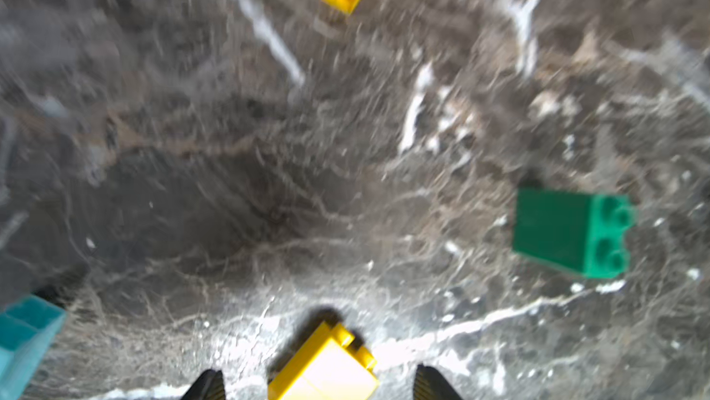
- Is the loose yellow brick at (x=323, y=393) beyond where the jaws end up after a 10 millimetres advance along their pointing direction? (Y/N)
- Y
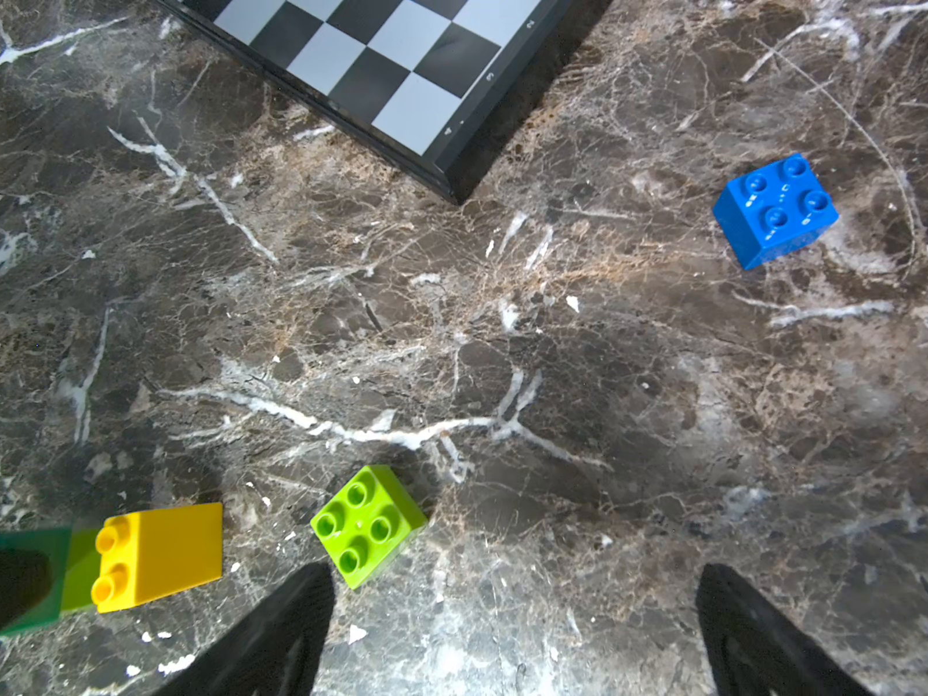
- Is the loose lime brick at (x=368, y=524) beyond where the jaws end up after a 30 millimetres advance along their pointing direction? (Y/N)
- Y
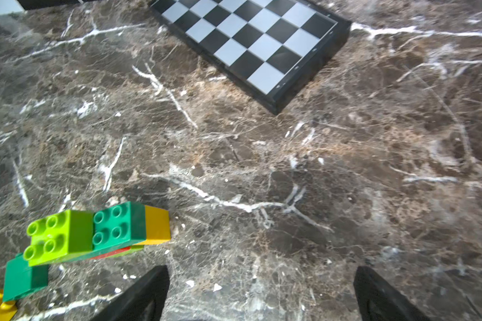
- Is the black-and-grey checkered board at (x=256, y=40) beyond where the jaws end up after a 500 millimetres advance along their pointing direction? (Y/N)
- N
